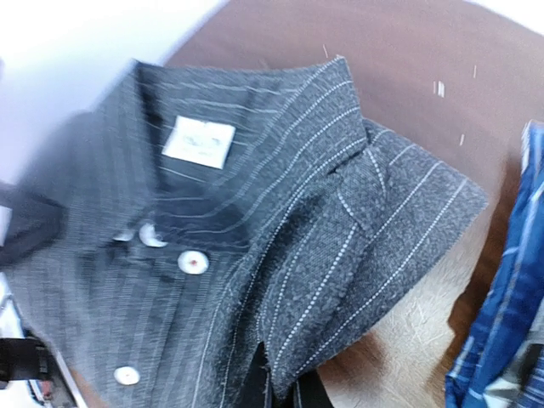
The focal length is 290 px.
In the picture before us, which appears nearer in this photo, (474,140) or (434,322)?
(434,322)

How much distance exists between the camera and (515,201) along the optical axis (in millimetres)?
168

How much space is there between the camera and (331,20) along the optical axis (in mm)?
285

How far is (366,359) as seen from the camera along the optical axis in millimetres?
179

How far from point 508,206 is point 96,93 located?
50.4 cm

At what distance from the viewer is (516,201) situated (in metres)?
0.16

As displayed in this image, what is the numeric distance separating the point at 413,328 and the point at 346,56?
25.5cm

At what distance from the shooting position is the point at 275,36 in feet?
1.00

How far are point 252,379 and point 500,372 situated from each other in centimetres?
14.8

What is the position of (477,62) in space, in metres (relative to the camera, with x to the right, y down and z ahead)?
(0.198, -0.138, 0.212)

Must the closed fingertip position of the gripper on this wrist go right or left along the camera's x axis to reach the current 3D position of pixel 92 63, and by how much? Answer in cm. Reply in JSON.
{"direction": "left", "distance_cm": 26.1}

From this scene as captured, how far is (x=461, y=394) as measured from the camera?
0.419 feet

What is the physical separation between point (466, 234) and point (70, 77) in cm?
48.7

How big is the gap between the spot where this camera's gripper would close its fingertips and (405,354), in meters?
0.13

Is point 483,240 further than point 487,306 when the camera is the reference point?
Yes

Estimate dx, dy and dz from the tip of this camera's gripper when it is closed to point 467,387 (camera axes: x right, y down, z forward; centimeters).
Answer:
(11.7, 6.0, 3.3)

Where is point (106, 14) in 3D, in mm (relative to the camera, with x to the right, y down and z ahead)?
(-233, -259, 289)

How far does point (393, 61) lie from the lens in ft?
0.80

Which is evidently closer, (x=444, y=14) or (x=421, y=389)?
(x=421, y=389)

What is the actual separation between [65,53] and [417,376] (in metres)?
0.52

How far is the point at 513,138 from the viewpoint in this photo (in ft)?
0.60

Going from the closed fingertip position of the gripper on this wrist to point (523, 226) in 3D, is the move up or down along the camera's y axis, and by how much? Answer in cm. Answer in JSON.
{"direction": "up", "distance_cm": 3.9}

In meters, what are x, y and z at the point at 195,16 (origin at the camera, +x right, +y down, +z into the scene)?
(-0.128, -0.293, 0.377)

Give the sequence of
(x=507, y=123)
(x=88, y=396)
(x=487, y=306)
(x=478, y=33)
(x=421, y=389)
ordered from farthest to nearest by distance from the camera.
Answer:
(x=88, y=396), (x=478, y=33), (x=507, y=123), (x=421, y=389), (x=487, y=306)

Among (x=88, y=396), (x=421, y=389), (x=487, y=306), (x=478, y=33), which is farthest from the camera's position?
(x=88, y=396)

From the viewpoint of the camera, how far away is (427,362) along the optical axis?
0.16 metres

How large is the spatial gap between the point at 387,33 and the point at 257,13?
7.17 inches
